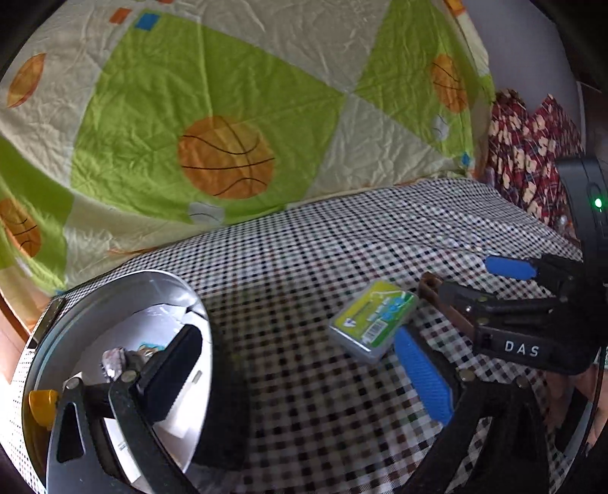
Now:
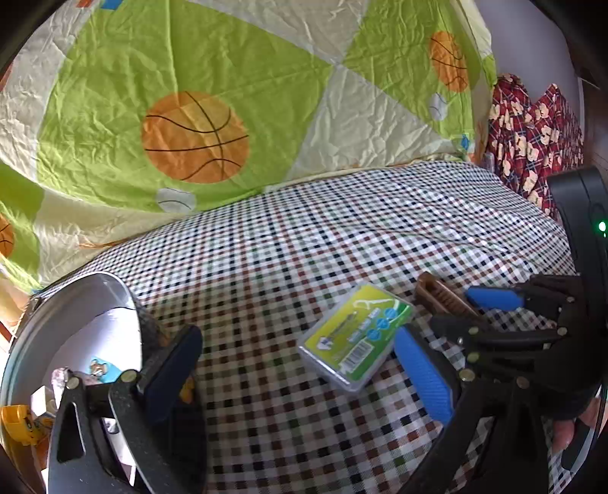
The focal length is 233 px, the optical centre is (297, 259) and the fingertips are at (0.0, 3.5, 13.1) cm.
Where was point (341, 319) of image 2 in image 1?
[360, 305]
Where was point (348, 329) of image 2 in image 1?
[367, 312]
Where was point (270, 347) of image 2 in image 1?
[303, 331]
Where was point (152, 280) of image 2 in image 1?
[189, 282]
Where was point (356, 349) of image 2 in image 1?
[374, 325]
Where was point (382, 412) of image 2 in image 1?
[396, 377]
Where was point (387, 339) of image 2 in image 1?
[397, 318]
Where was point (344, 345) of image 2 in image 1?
[364, 323]
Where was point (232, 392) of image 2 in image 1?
[272, 368]
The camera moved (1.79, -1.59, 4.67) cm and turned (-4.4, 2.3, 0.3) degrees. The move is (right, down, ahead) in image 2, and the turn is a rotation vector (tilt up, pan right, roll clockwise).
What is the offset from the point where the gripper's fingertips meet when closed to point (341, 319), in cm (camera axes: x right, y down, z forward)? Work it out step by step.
In image 1: (360, 305)
Lens distortion: small
Corrected for the turn = (360, 305) rotated by (4.4, -2.3, -0.3) degrees = (350, 286)
Shift in y = 286 - 319 = -33 px
Pixels from centre = 286 - 259 = 27 px
Depth = (focal length × move down - pixels from centre × move ahead) / shift = (233 × (-1.59) - 27 × 4.67) / (-33) = (-370.47 - 126.09) / (-33) = -496.56 / (-33) = 15.0 cm
Right of the camera ≈ 2.9 cm
Down from the camera ≈ 4.0 cm
From the fingertips = (right, down, depth) - fingertips = (2.9, 4.0, 15.0) - (0.0, 3.5, 13.1) = (2.9, 0.5, 1.9) cm
Between the fingers? no
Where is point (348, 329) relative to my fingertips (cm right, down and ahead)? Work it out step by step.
In image 1: (367, 312)
Lens distortion: small
Corrected for the turn = (367, 312) rotated by (4.4, -2.3, -0.3) degrees = (356, 293)
Shift in y = 293 - 329 = -36 px
Pixels from centre = 293 - 259 = 34 px
Depth = (focal length × move down - pixels from centre × move ahead) / shift = (233 × (-1.59) - 34 × 4.67) / (-36) = (-370.47 - 158.78) / (-36) = -529.25 / (-36) = 14.7 cm
Right of the camera ≈ 3.4 cm
Down from the camera ≈ 4.6 cm
From the fingertips = (right, down, depth) - fingertips = (3.4, 4.6, 14.7) - (0.0, 3.5, 13.1) = (3.4, 1.1, 1.6) cm
Between the fingers? maybe
